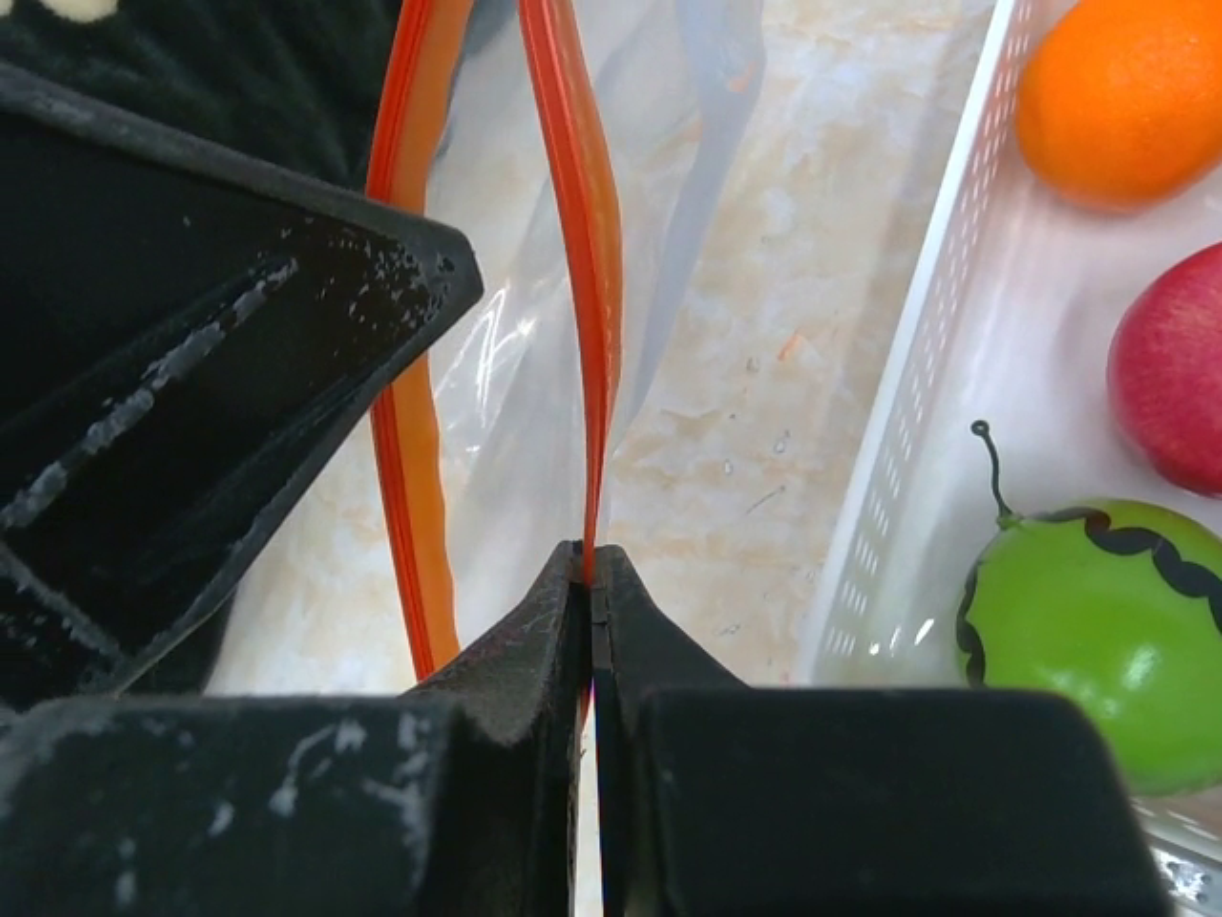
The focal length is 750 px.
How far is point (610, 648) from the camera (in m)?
0.095
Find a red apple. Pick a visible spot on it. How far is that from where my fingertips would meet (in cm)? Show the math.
Where the fingertips would meet: pixel (592, 566), depth ≈ 14.9 cm
Red apple: pixel (1165, 363), depth ≈ 21.4 cm
Ahead = object depth - fingertip depth = 21.4 - 14.9 = 6.5 cm
Right of the fingertips ≈ 16.4 cm
Down from the fingertips ≈ -4.9 cm
Total distance = √(ahead² + right² + down²) = √(6.5² + 16.4² + (-4.9)²) = 18.3 cm
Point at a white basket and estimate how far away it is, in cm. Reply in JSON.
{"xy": [1024, 281], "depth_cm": 29.5}
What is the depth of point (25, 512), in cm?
7.7
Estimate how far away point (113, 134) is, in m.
0.076
